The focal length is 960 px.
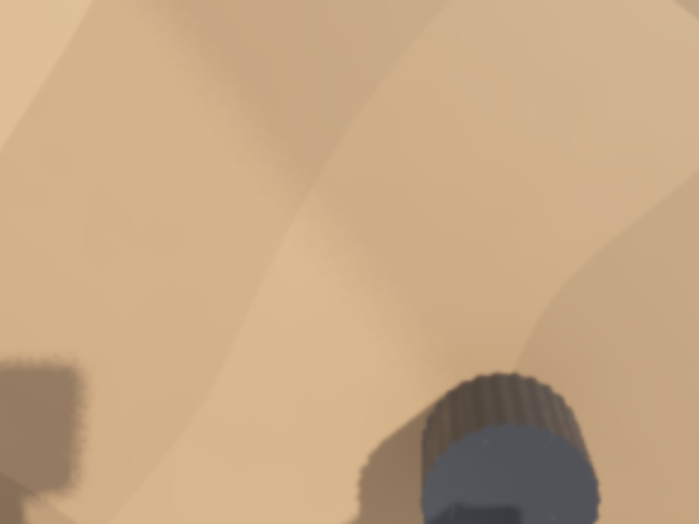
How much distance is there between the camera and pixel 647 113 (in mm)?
155

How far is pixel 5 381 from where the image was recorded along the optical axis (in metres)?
0.176

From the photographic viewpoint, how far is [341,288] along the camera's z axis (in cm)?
16.6

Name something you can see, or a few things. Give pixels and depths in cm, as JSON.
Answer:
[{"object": "cap", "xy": [506, 477], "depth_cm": 14.9}]

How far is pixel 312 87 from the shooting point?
0.158m

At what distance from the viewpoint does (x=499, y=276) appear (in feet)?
0.536

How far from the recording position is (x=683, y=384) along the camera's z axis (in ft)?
0.544

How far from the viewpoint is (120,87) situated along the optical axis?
160 millimetres

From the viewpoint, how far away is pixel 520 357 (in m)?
0.167
